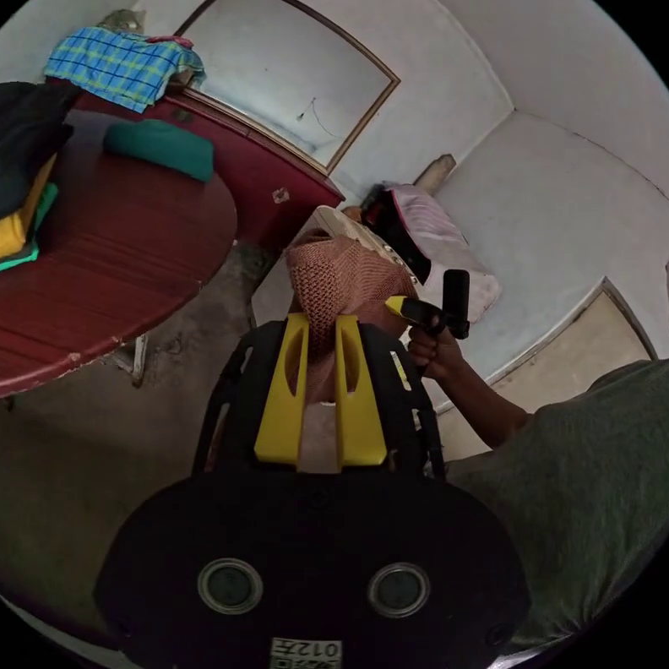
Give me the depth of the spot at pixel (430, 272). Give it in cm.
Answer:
The distance between the lens and the spot at pixel (430, 272) is 121.9cm.
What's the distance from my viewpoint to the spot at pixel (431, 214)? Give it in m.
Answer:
Looking through the camera, the spot at pixel (431, 214) is about 1.562m away.
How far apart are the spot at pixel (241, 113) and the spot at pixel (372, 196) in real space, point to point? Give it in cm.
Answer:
Taking depth into account, the spot at pixel (241, 113) and the spot at pixel (372, 196) are 147.1cm apart.
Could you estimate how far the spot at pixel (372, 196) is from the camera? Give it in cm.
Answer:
The z-distance from the camera to the spot at pixel (372, 196) is 213.3cm.
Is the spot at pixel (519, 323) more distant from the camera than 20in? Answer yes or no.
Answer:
yes
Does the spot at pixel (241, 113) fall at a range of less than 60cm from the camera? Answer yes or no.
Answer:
no
